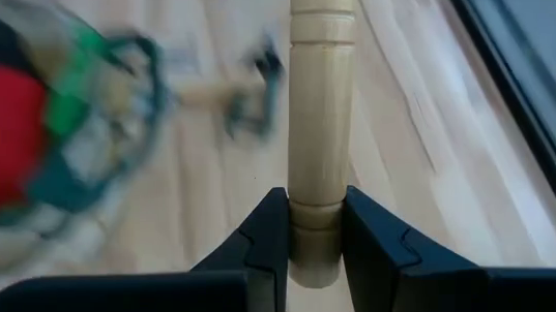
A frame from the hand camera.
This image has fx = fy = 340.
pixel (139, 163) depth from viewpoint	356 millimetres
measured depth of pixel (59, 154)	240 millimetres
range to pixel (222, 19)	444 millimetres
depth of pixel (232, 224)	338 millimetres
